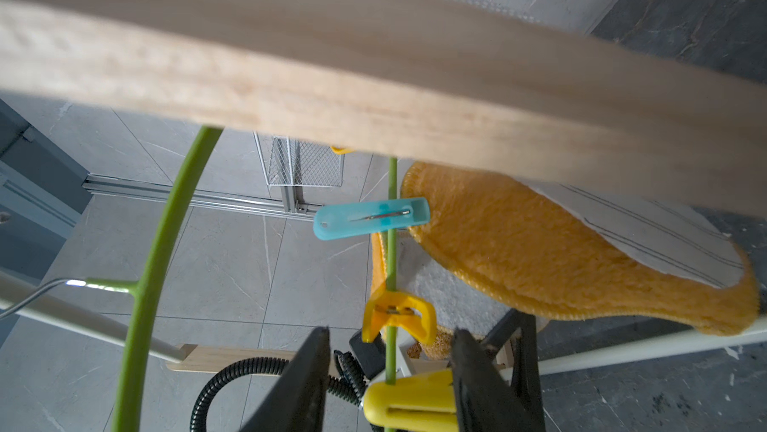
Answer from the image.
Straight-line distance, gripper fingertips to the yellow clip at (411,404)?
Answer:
41 mm, roughly.
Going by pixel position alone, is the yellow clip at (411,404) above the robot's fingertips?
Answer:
No.
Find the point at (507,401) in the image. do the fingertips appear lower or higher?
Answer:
The fingertips are higher in the image.
